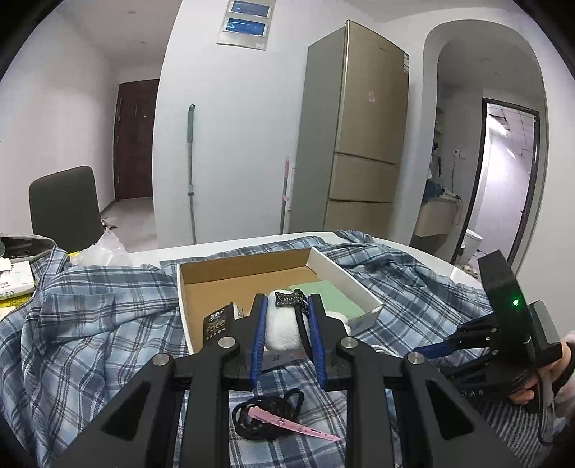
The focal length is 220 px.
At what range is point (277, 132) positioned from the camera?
4.342 ft

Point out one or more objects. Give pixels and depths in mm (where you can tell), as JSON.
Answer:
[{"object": "black hair tie", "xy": [278, 405]}, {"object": "white plush toy", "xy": [282, 331], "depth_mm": 104}]

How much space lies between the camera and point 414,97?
1173 millimetres

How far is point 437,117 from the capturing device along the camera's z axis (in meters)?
1.92

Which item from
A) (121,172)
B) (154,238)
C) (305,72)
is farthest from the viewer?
(121,172)

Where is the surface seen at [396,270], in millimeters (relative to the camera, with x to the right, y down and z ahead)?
(212, 53, 388)

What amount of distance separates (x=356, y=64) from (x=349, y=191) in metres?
0.72

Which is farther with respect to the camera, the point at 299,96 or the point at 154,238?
the point at 154,238

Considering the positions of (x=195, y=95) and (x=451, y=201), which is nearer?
(x=195, y=95)

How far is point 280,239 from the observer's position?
1.765 ft

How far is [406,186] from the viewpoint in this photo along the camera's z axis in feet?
4.68

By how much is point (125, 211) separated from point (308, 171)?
2.95 m

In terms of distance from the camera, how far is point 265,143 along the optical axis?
4.343 feet

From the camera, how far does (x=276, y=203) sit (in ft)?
5.04

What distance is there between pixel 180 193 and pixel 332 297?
4.087 feet

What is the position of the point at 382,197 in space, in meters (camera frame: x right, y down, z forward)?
(0.587, -0.285, 1.257)

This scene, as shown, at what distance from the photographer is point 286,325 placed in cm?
10.6

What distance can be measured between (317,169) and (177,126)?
875 millimetres
